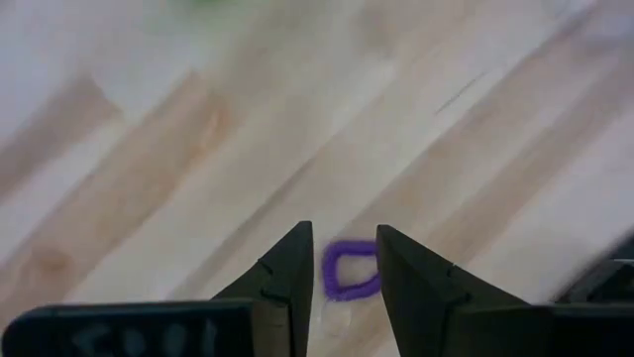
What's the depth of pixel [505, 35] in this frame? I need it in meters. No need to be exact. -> 0.20 m
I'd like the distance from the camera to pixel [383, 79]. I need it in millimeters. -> 202 mm
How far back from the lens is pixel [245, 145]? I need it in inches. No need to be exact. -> 8 in
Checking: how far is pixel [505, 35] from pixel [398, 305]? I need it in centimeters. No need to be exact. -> 20 cm
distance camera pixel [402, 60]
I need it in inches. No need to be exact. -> 8 in
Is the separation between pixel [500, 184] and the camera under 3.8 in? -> Nope
